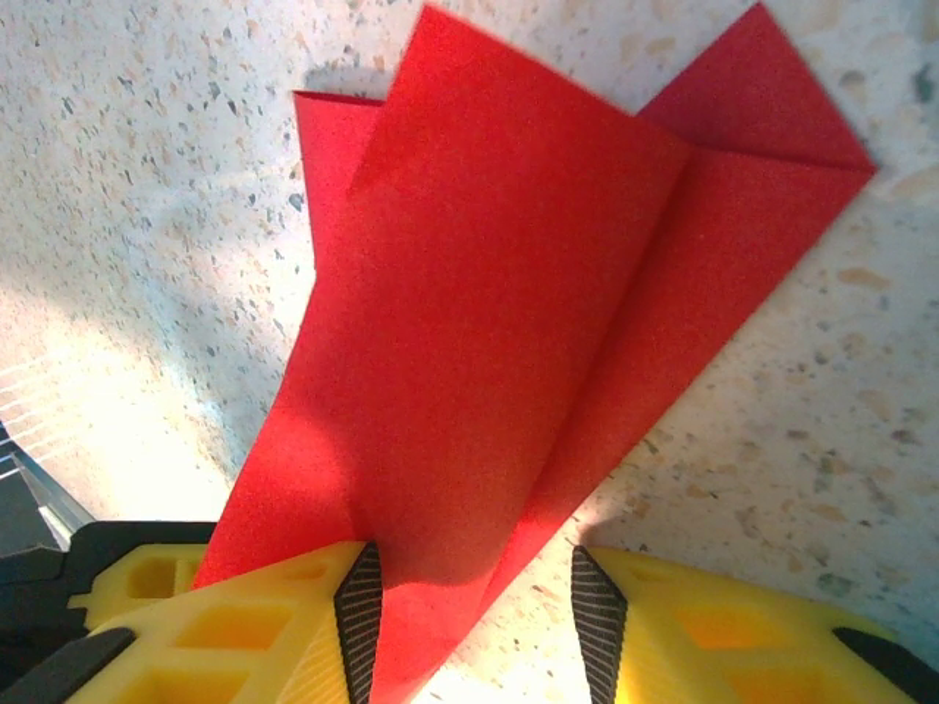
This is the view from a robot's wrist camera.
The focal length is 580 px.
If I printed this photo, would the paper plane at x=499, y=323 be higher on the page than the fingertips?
yes
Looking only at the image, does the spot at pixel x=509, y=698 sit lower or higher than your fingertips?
lower
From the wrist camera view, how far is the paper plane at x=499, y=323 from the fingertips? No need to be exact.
46mm
